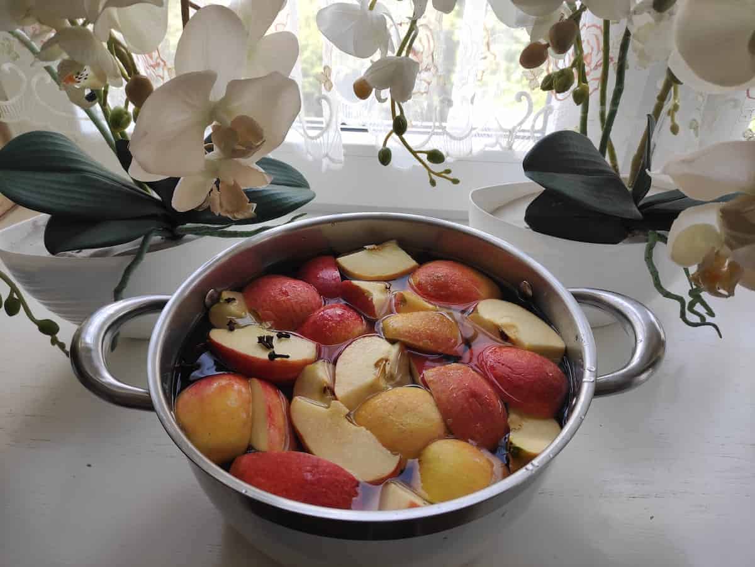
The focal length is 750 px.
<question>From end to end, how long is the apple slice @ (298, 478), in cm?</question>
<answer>Best guess, 6.5 cm.</answer>
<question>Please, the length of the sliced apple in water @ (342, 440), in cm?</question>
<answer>I'd guess 7.0 cm.</answer>
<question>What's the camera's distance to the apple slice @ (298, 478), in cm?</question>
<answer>About 38.1 cm.</answer>
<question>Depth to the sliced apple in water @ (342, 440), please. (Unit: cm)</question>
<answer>Estimated at 42.0 cm.</answer>
